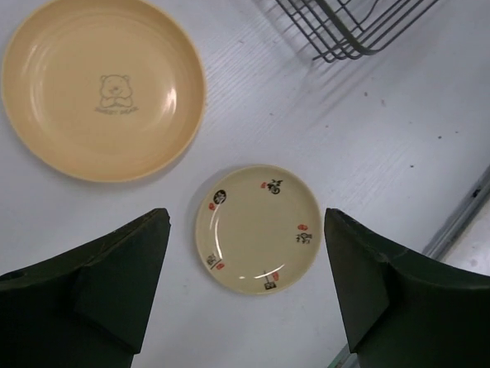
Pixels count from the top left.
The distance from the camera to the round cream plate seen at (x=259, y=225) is 393 millimetres.
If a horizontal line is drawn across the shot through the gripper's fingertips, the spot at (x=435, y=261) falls below it.
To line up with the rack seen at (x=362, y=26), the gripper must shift right.
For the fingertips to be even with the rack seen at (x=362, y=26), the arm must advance 342 millimetres.
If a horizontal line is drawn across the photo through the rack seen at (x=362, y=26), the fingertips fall below it.
